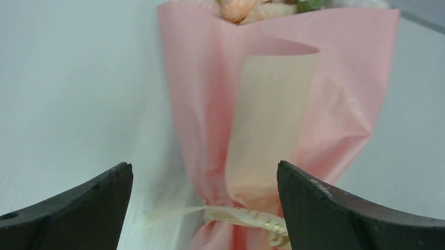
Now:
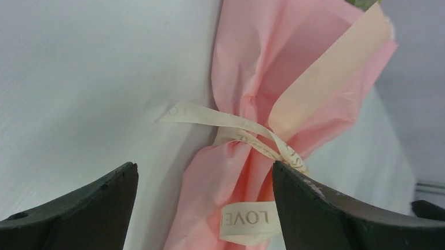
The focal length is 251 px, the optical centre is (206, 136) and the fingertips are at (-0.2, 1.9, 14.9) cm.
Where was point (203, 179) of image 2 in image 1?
out of view
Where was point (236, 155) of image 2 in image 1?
[215, 237]
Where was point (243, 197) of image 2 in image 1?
out of view
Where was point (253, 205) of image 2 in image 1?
out of view
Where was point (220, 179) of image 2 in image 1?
out of view
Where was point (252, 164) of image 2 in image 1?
[245, 238]
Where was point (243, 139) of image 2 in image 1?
[216, 218]
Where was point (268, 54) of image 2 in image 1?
[211, 124]
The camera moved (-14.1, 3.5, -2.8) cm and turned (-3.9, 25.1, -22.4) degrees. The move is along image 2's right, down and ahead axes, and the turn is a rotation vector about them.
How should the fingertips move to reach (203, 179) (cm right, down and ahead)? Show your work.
Match in image 1: out of view, so can't triangulate
Depth by eye ≈ 22.4 cm
Right of the camera = (x − centre x) × depth / focal length = (203 − 206) × 22.4 / 251 = -0.3 cm
Down from the camera = (y − centre y) × depth / focal length = (179 − 136) × 22.4 / 251 = 3.8 cm
From the fingertips = (right, down, depth) − fingertips = (-0.3, 3.8, 22.4) − (-0.2, 1.9, 14.9) = (-0.1, 1.9, 7.5) cm
Would closing now pinch that exact spot? no
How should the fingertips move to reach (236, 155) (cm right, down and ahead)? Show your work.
Match in image 1: (215, 237)
Lens distortion: small
Corrected for the turn = (215, 237) rotated by (3.9, -25.1, 22.4) degrees = (62, 201)
Disparity in x = 62 − 236 = -174 px
Pixels from centre = 62 − 206 = -144 px
Depth = (focal length × move right − pixels from centre × move ahead) / disparity = (251 × (-14.1) − (-144) × (-2.8)) / (-174) = (-3539.1 − 403.2) / (-174) = -3942.3 / (-174) = 22.7 cm
Right of the camera = (x − centre x) × depth / focal length = (236 − 206) × 22.7 / 251 = 2.7 cm
Down from the camera = (y − centre y) × depth / focal length = (155 − 136) × 22.7 / 251 = 1.7 cm
From the fingertips = (right, down, depth) − fingertips = (2.7, 1.7, 22.7) − (-0.2, 1.9, 14.9) = (2.9, -0.2, 7.8) cm
Would closing now pinch that exact spot? no
